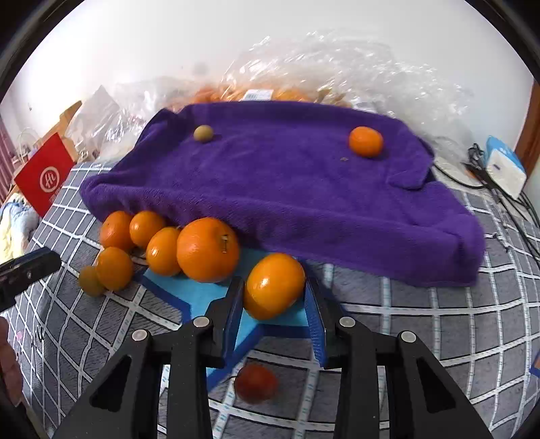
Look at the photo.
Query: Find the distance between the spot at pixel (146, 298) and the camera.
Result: Around 4.9 inches
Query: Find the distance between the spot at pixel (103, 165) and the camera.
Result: Around 9.5 inches
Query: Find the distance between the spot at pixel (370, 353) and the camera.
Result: Around 2.2 inches
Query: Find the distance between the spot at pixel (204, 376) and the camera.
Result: Around 2.1 inches
